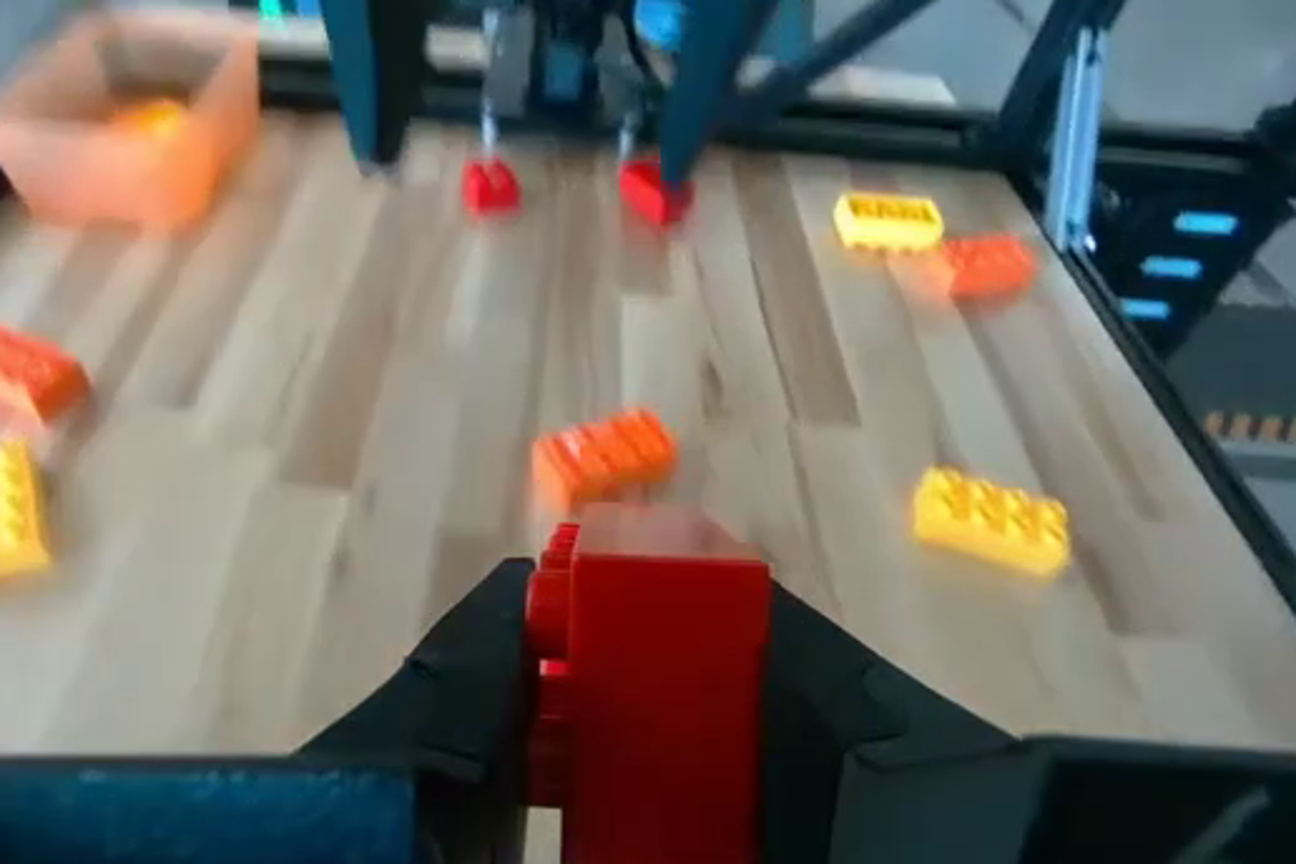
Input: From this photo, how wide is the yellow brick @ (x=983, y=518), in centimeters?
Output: 3.5 cm
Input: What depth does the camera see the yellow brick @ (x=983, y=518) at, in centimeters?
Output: 37.6 cm
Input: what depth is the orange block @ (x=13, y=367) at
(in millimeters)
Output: 401 mm
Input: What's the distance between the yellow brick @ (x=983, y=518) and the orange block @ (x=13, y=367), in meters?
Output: 0.474 m
